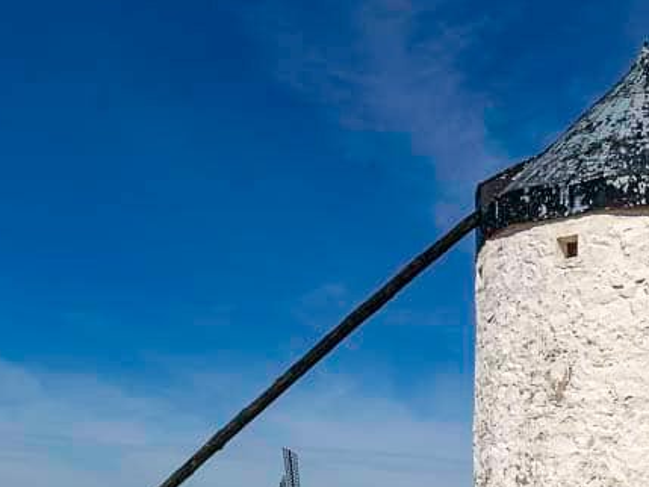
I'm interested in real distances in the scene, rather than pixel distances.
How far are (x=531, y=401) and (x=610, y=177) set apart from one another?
2.98 m

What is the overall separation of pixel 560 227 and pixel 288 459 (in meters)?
30.5

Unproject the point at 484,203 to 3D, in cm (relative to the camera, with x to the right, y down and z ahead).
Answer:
(228, -57, 1422)

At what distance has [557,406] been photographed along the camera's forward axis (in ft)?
40.0

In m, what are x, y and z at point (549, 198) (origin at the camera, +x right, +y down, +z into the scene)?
(2.91, -0.58, 12.85)

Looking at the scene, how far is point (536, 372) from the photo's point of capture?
12.5 meters

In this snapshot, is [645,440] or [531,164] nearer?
[645,440]

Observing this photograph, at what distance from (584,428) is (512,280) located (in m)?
2.30

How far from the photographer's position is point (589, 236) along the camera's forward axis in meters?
12.4

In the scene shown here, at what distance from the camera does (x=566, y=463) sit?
39.1 ft

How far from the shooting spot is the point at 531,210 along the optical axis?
13.1 m

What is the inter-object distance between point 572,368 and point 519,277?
153 centimetres

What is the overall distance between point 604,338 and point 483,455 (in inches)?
95.4

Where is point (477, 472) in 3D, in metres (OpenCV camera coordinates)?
(2.05, 3.07, 13.37)

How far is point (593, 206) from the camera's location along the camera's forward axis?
12396 mm

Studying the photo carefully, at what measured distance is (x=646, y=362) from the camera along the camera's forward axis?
11806 millimetres

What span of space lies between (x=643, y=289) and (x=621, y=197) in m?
1.19

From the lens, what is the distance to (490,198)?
14029mm

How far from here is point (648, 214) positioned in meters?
12.2
